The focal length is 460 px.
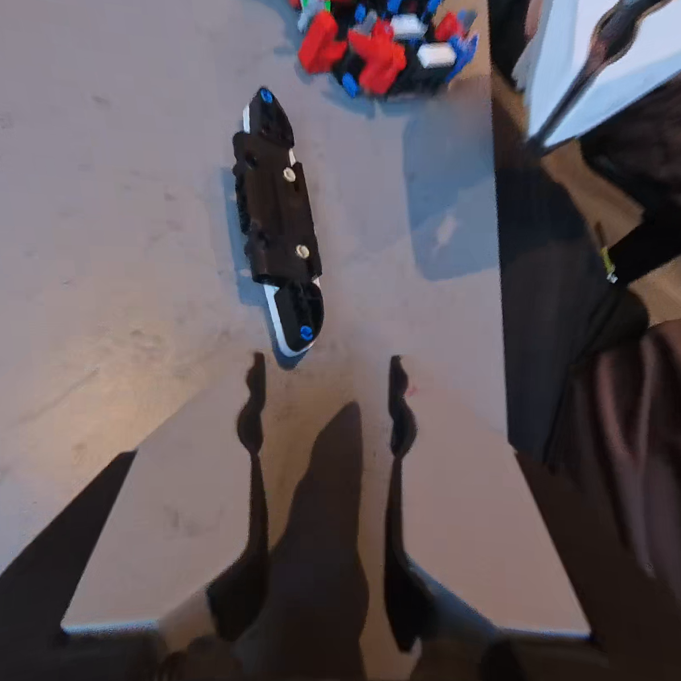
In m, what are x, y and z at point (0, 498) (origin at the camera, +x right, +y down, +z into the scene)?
(-0.084, 0.040, 0.106)

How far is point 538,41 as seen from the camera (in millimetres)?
184

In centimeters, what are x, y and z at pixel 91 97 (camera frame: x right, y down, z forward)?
(-8.5, -8.0, 16.7)

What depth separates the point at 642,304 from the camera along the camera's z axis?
0.437m

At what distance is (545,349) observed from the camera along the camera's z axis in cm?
35.6

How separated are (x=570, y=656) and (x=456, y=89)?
31.0cm

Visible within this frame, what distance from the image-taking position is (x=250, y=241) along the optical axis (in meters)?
0.162

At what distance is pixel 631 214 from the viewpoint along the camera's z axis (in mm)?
1747

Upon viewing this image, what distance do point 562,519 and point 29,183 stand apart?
167 mm

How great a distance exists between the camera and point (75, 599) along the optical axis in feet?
0.198

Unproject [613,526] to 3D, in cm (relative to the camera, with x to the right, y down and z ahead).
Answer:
(16.6, 11.5, 27.0)

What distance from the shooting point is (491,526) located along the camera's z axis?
0.074m

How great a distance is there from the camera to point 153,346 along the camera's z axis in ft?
0.466

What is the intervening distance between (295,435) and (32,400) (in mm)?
77

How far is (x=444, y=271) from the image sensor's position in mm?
229
